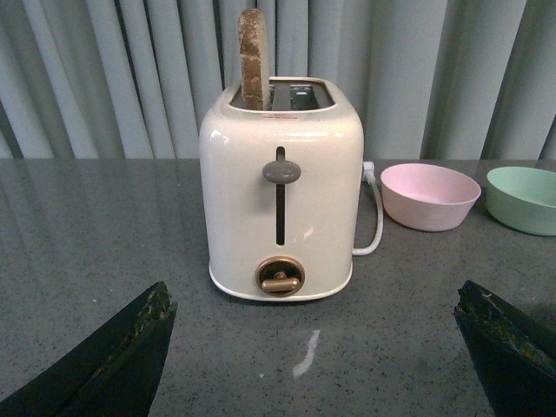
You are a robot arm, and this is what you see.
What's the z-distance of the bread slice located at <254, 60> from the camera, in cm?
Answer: 28.9
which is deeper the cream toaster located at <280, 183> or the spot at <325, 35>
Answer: spot at <325, 35>
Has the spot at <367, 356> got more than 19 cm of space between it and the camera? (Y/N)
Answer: Y
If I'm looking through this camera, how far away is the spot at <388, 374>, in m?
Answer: 0.248
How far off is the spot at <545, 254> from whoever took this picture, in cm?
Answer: 37.5
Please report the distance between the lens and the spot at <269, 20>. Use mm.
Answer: 505
